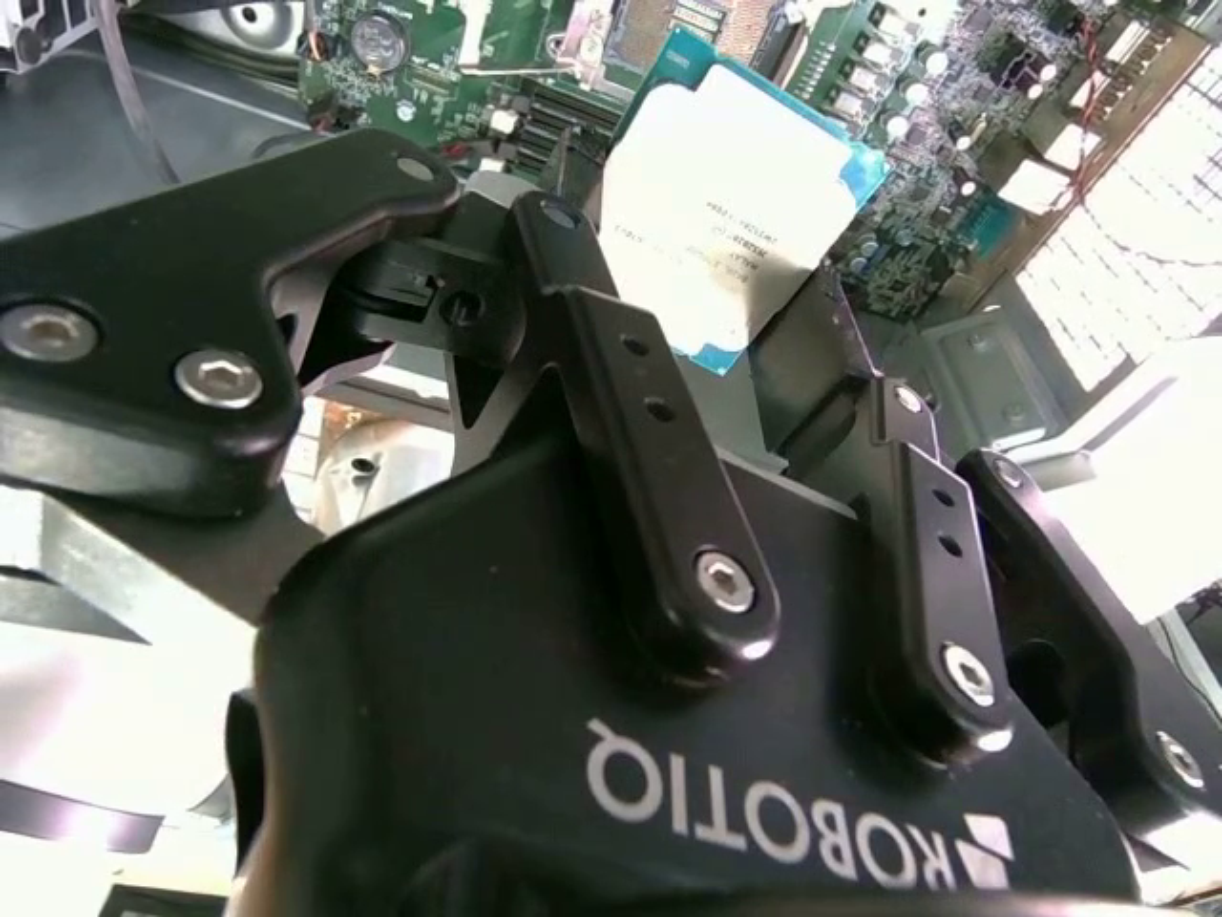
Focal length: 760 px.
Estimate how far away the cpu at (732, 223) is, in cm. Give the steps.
Physical size ≈ 4.3 cm
Edges: (611, 149), (810, 271)
Apparent size = √((810 − 611)² + (271 − 149)²) = 233 px
Depth = focal length × physical size ÷ apparent size = 760 × 4.3 ÷ 233 = 14.0 cm
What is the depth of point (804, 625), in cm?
7.1
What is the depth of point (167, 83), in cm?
30.2
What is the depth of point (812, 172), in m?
0.138
